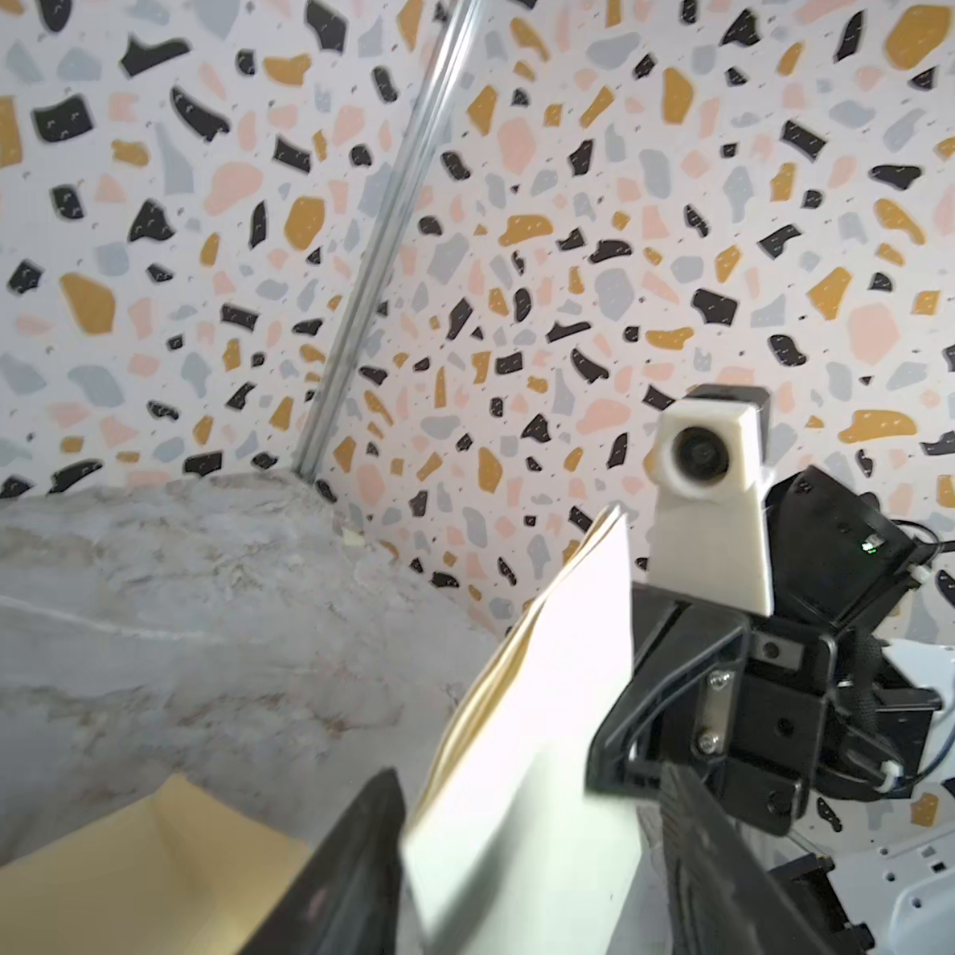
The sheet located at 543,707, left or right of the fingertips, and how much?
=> Right 0.3 cm
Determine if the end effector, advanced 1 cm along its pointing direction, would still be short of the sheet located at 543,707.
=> Yes
